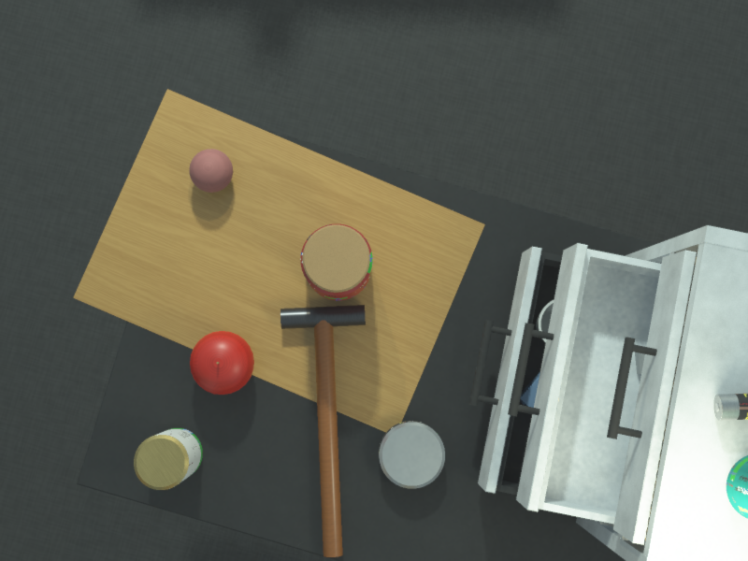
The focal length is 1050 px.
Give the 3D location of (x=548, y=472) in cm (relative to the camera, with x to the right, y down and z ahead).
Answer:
(19.8, 21.8, 119.7)

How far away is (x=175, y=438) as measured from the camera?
4.150 feet

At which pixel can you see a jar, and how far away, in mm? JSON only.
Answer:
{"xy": [337, 262], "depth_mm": 1261}

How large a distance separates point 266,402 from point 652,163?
1096mm

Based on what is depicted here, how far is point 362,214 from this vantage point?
4.615 feet

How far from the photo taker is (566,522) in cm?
138.3

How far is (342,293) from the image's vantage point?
127.6cm

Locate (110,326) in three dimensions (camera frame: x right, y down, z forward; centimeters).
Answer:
(-52.1, 9.2, 208.7)

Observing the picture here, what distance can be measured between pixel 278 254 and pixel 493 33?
95.1 centimetres

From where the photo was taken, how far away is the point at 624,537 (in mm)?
1159

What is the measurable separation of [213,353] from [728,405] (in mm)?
617

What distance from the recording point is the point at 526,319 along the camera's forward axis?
4.259ft

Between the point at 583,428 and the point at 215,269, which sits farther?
the point at 215,269

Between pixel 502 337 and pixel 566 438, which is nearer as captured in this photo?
pixel 566 438

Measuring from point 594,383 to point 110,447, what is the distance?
627 mm

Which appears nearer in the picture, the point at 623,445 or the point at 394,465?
the point at 623,445

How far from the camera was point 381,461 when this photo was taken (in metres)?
1.35

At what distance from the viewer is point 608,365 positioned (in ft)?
4.18
